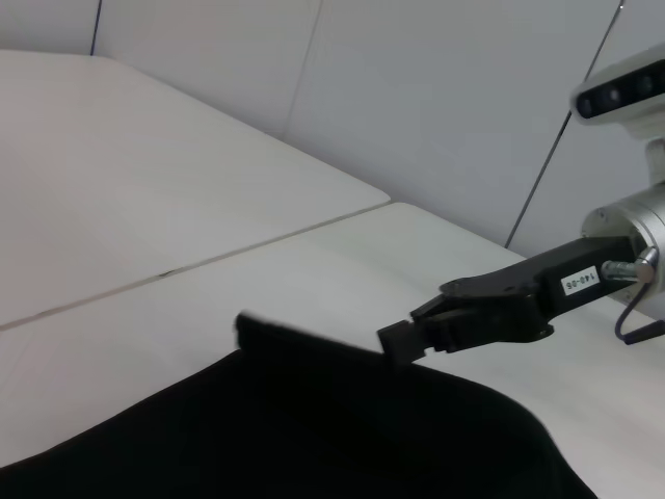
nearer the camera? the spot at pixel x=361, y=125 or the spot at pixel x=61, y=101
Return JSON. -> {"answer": "spot at pixel x=61, y=101"}
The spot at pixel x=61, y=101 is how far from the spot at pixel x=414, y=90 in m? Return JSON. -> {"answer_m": 0.466}
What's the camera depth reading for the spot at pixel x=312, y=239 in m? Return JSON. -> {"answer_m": 0.672}
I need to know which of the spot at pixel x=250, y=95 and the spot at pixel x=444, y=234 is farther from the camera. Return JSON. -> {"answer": "spot at pixel x=250, y=95"}
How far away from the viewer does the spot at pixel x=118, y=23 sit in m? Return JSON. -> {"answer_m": 1.072}
